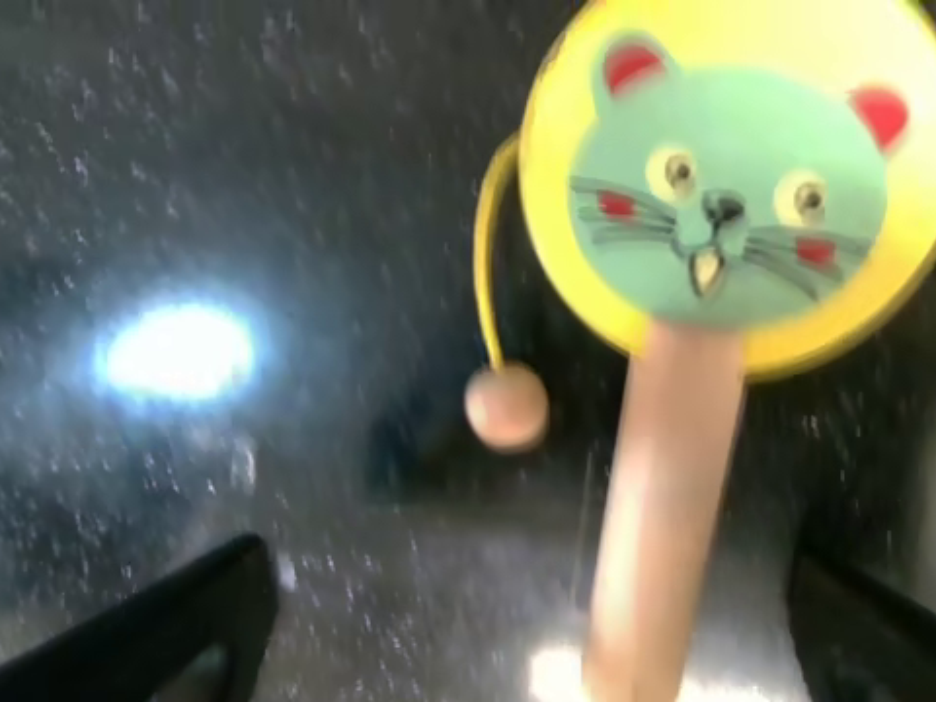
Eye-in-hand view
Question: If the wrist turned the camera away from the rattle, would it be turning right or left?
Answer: left

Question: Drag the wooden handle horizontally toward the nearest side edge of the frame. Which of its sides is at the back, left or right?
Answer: left

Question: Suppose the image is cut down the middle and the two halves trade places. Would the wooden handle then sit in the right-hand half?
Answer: no

